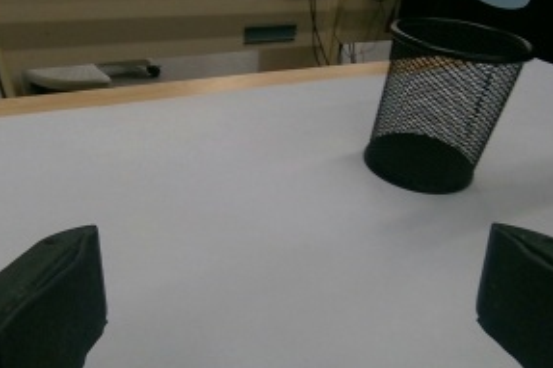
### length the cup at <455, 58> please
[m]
Around 0.127 meters long.

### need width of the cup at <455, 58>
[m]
I'd put it at 0.077 meters.

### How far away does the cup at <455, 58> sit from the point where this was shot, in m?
0.243 meters.

